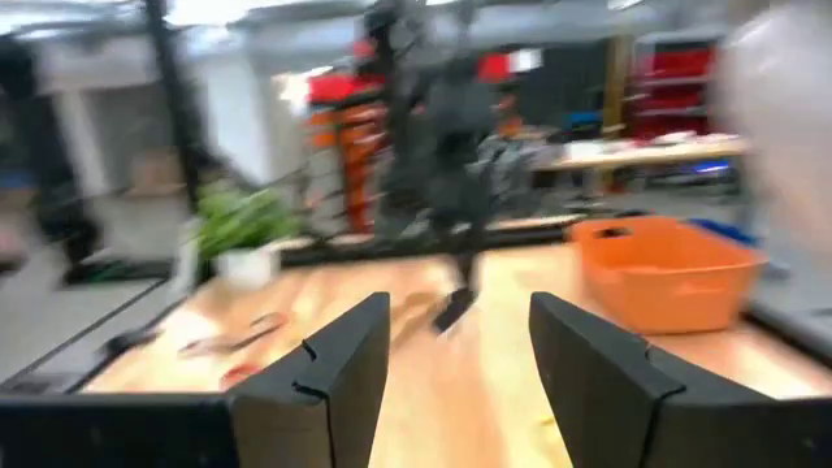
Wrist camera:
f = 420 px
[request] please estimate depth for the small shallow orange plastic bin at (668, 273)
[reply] 409 millimetres
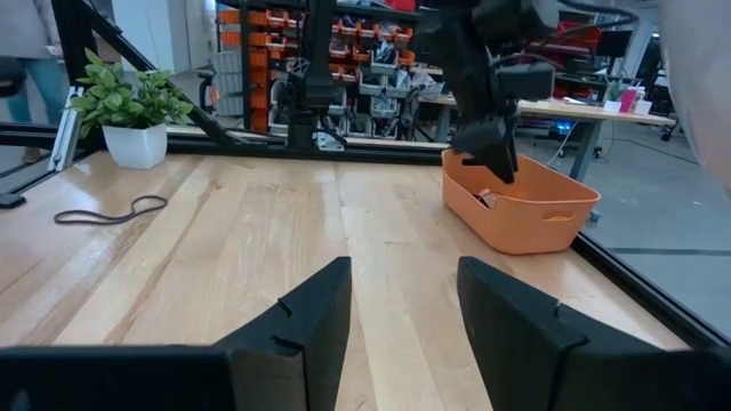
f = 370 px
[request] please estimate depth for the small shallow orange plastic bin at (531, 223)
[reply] 426 millimetres
